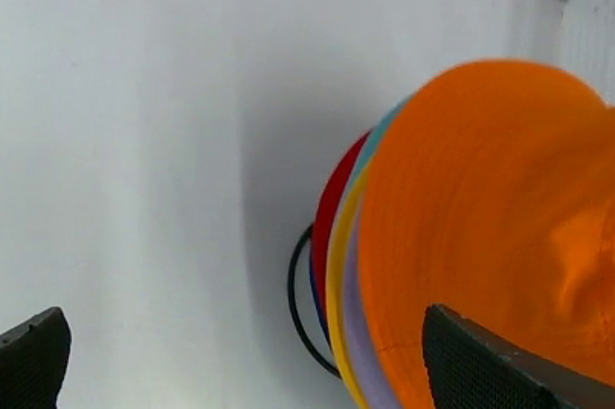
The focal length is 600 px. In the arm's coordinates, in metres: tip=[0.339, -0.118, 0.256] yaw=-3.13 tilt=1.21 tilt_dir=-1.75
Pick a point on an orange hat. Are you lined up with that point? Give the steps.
Orange hat: pixel (551, 243)
Where the gripper would land if it went straight down: (62, 369)
Error right in the image ~ 0.140 m
Error up in the image ~ 0.036 m
Image right, in the arm's axes = (cos(yaw), sin(yaw)) = (cos(-3.13), sin(-3.13)) = (-1.000, -0.012)
Image up, in the arm's axes = (-sin(yaw), cos(yaw)) = (0.012, -1.000)
Move = error right * image right + error up * image up = 0.140 * (-1.000, -0.012) + 0.036 * (0.012, -1.000) = (-0.140, -0.038) m
Goal = tip + move = (0.339, -0.118) + (-0.140, -0.038) = (0.199, -0.156) m
Length of the move = sqrt((-0.140)**2 + (-0.038)**2) = 0.145 m
Lined up (within 0.02 m)? 0.145 >= 0.02, so no
